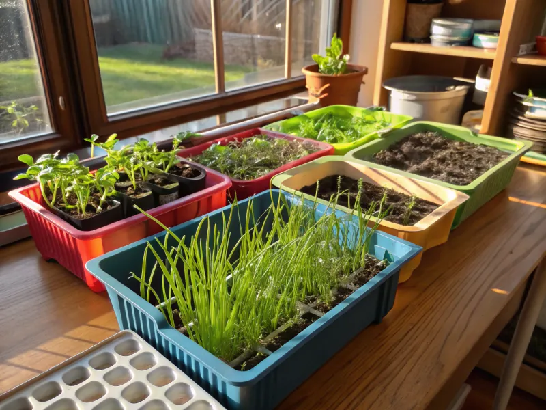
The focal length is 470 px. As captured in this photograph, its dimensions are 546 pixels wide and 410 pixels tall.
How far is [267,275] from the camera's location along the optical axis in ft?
2.29

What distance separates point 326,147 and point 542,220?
526 mm

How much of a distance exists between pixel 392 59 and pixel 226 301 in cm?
133

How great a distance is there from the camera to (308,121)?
1430 millimetres

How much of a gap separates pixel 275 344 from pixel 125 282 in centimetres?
27

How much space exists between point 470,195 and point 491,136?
43cm

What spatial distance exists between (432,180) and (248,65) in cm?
94

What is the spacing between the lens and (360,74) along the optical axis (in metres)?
1.60

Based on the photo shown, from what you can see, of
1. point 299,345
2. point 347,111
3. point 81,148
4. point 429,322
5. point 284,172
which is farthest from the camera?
point 347,111

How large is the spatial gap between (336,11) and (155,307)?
163cm

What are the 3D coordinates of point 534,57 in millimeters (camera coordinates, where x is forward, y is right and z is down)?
(1359, 754, -425)

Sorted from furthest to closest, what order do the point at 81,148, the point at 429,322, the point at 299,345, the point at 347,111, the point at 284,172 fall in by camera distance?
the point at 347,111, the point at 81,148, the point at 284,172, the point at 429,322, the point at 299,345

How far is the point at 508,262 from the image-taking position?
905 mm

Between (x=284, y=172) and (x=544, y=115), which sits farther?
(x=544, y=115)

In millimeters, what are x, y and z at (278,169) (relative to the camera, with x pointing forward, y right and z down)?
(1074, 12, -82)

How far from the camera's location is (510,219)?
3.50ft

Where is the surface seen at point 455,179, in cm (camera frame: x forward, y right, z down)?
(112, 43, -6)

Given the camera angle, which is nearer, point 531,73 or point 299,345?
point 299,345

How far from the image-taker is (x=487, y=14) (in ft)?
5.30

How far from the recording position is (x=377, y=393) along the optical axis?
619 mm

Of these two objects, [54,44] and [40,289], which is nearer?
[40,289]

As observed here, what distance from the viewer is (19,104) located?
1.15 metres

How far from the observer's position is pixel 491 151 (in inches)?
50.1
